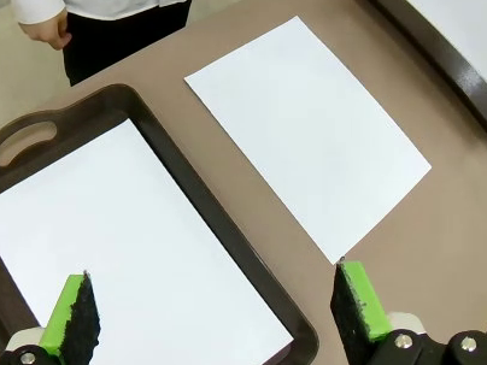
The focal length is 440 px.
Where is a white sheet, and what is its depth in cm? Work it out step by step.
Pixel: (318, 137)
Edge pixels: (245, 46), (383, 217)
Apparent size = sqrt((383 - 245)^2 + (217 - 46)^2) = 220 px
True size ≈ 29.3 cm
Depth = focal length * true size / apparent size = 440 * 29.3 / 220 = 58.6 cm
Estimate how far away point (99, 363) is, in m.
0.41
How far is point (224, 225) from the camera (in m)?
0.47
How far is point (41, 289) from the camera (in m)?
0.43
